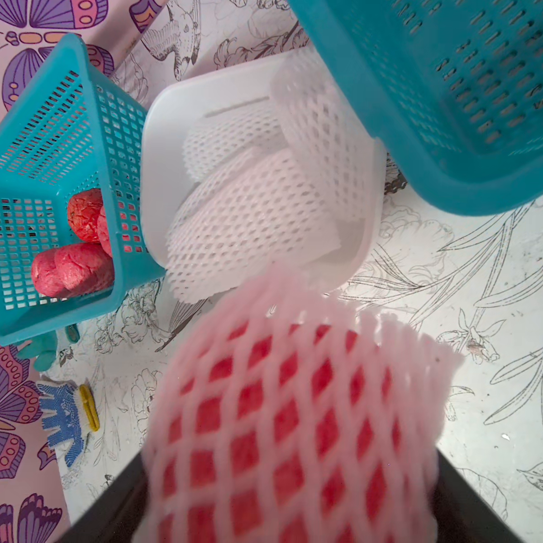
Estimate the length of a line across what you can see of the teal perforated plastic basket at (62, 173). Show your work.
Actual size: about 26.3 cm
Opposite edges: (49, 56), (79, 322)
Size in the image = sqrt((79 - 49)^2 + (322 - 56)^2) = 268 px
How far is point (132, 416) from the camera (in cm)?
46.1
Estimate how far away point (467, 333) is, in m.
0.229
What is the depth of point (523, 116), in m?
0.203
